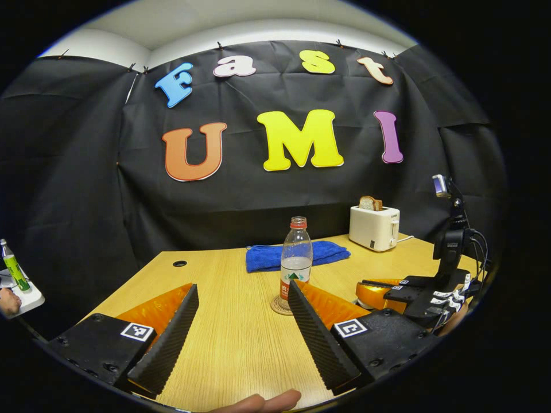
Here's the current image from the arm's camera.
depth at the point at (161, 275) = 45.0 cm
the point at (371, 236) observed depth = 60.0 cm
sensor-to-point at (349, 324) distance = 7.0 cm
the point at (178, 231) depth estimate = 66.8 cm
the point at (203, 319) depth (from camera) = 28.1 cm
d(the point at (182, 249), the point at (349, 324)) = 76.9 cm
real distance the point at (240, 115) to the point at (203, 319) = 77.9 cm
